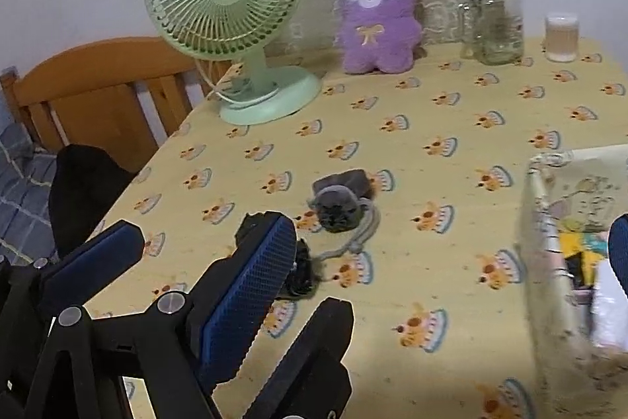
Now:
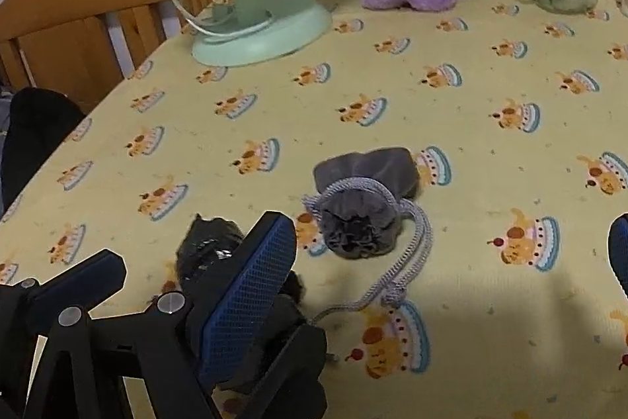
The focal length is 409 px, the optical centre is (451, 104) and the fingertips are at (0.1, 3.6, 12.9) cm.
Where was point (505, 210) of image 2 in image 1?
[423, 202]
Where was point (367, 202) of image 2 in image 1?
[339, 197]
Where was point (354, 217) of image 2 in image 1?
[334, 206]
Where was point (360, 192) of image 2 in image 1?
[335, 192]
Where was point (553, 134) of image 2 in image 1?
[463, 156]
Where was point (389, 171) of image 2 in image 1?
[353, 180]
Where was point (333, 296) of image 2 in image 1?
[324, 251]
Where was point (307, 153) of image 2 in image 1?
[308, 178]
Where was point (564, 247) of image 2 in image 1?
[454, 222]
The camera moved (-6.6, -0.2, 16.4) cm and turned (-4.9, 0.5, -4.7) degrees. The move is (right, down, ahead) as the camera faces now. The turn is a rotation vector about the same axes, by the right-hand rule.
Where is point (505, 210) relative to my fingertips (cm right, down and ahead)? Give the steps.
Match in image 1: (423, 202)
Lens distortion: small
Without the rotation = (423, 202) rotated by (4.9, -0.5, 4.7) degrees = (414, 163)
Shift in x = 414 - 505 = -91 px
Pixels from centre = 414 - 451 = -37 px
Depth = (focal length × move right - pixels from centre × move ahead) / shift = (409 × (-6.6) - (-37) × 16.4) / (-91) = (-2699.4 - (-606.8)) / (-91) = -2092.6 / (-91) = 23.0 cm
Right of the camera ≈ 3.1 cm
Down from the camera ≈ 6.1 cm
Offset = (right, down, depth) - fingertips = (3.1, 6.1, 23.0) - (0.1, 3.6, 12.9) = (3.0, 2.5, 10.1) cm
Is that point where the fingertips would close? no
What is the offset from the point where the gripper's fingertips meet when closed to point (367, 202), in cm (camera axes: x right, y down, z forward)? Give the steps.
Match in image 1: (339, 197)
Lens distortion: small
Without the rotation = (339, 197) rotated by (4.9, -0.5, 4.7) degrees = (331, 152)
Shift in y = 152 - 202 = -50 px
Pixels from centre = 152 - 104 = 48 px
Depth = (focal length × move down - pixels from centre × move ahead) / shift = (409 × (-0.2) - 48 × 16.4) / (-50) = (-81.8 - 787.2) / (-50) = -869 / (-50) = 17.4 cm
Right of the camera ≈ -3.7 cm
Down from the camera ≈ 4.3 cm
Offset = (right, down, depth) - fingertips = (-3.7, 4.3, 17.4) - (0.1, 3.6, 12.9) = (-3.8, 0.7, 4.5) cm
Is that point where the fingertips would close? no
